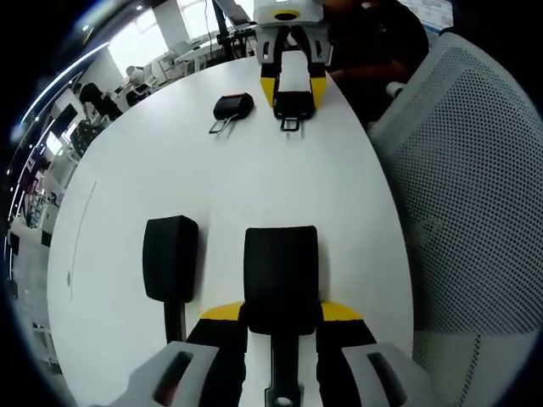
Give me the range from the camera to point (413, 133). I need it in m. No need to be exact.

0.14 m

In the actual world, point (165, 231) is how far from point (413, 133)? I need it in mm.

257 mm

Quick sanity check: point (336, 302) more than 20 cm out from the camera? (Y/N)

N

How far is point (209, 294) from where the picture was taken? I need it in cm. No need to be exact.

13 cm

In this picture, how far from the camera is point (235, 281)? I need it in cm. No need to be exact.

14 cm

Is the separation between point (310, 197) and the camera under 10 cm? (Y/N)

N

